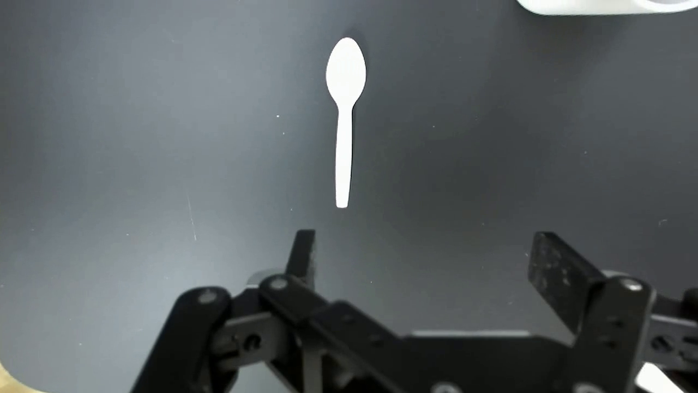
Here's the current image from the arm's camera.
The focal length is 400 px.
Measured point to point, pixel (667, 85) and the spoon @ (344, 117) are 289 mm apart.
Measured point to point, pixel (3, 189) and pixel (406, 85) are 358 mm apart.
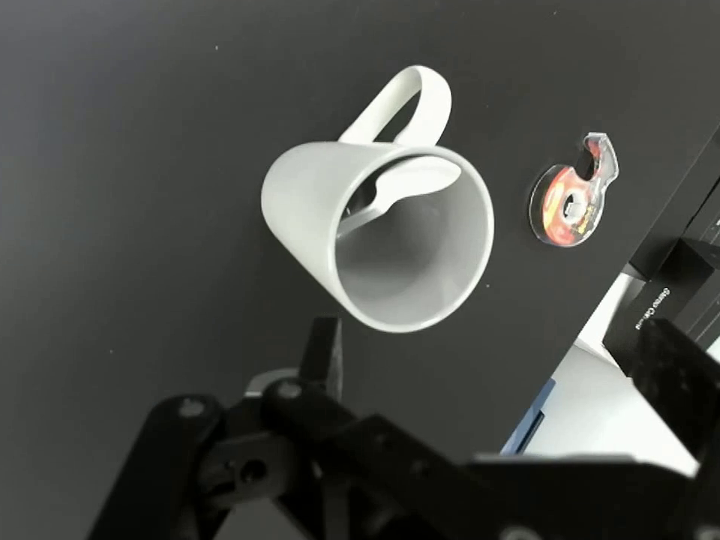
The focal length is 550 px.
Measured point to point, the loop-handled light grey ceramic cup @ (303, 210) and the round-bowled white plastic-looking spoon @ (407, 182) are 49 mm apart.
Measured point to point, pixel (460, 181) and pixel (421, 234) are 58 mm apart.
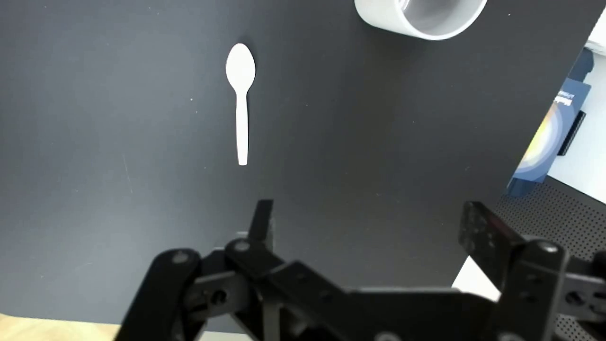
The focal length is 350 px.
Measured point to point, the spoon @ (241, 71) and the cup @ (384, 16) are 166 mm apart.
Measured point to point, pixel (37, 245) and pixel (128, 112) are 215 mm apart.
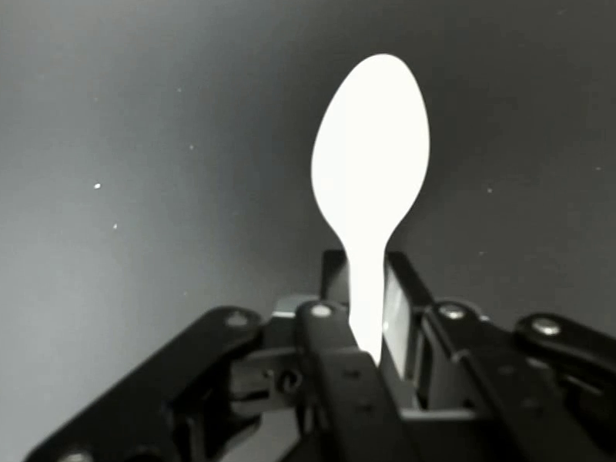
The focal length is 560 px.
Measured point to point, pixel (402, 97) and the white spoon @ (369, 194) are 32 mm apart.
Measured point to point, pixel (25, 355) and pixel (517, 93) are 199 mm apart.
